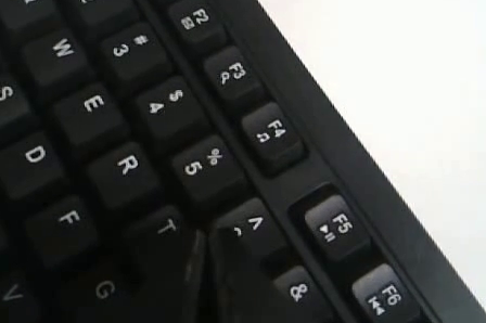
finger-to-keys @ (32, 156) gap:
5.6 centimeters
